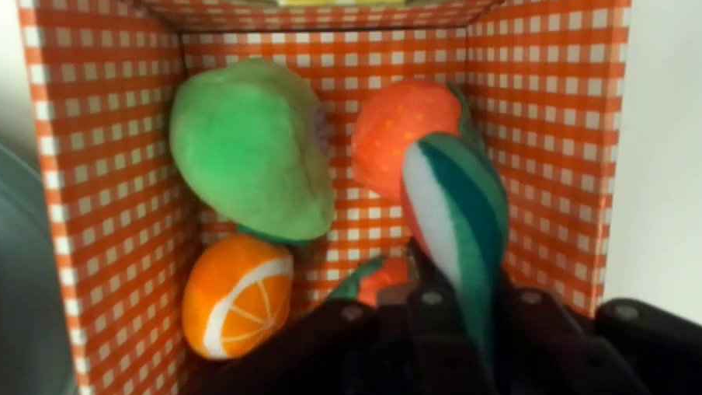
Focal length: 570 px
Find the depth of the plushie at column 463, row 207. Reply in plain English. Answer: Close to 146mm.
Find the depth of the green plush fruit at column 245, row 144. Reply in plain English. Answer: Close to 209mm.
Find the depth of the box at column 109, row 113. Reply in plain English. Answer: Close to 189mm.
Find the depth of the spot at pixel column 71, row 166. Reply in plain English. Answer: Close to 167mm.
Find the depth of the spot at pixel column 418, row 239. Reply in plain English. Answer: Close to 155mm.
